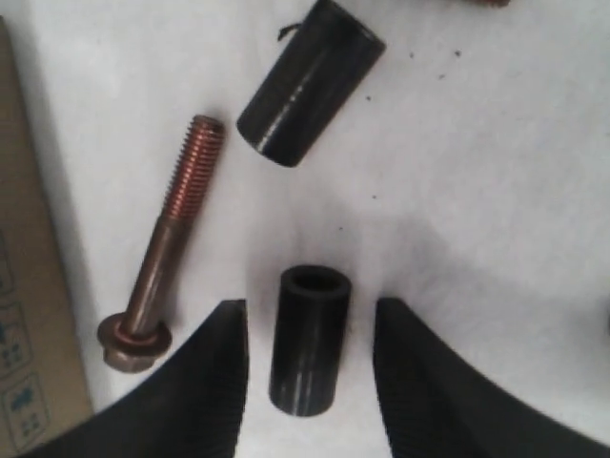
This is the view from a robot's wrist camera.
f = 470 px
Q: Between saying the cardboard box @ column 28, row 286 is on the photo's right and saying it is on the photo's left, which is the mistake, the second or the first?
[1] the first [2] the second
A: 1
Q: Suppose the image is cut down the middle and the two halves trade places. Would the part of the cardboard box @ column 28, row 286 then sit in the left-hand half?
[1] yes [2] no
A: 2
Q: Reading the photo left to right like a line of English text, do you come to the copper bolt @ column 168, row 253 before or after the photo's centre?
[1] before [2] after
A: 1
